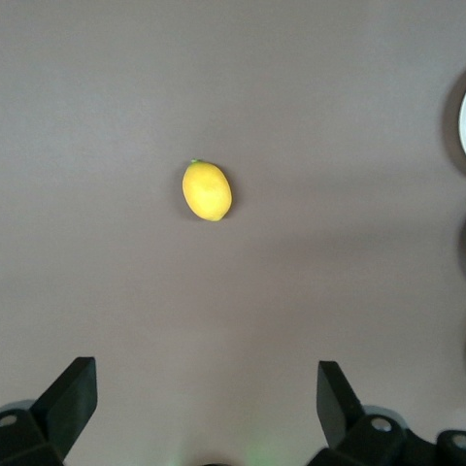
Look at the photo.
- Based on the wrist camera, what up or down move of the end effector aligns it with the lemon?
- Relative to where the jaws point in the wrist view, the lemon is 3.6 inches up.
- What direction, left or right, puts the gripper in line with the lemon?
- From the hand's current position, the lemon is to the left.
- how much further forward from the fingertips to the lemon
- The approach-axis offset between the TCP and the lemon is 14.4 inches.
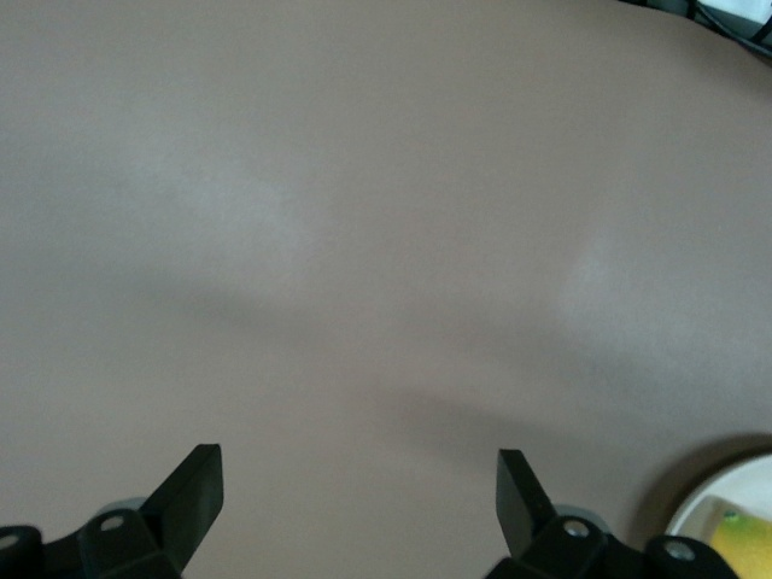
- Based on the wrist camera, what up or down move of the end effector aligns it with the lemon?
- Relative to where the jaws point in the wrist view, the lemon is 4.8 inches down.
- What direction, left or right, puts the gripper in line with the lemon?
- From the hand's current position, the lemon is to the right.
- how much further forward from the fingertips to the lemon
- The approach-axis offset between the TCP and the lemon is 5.9 inches.
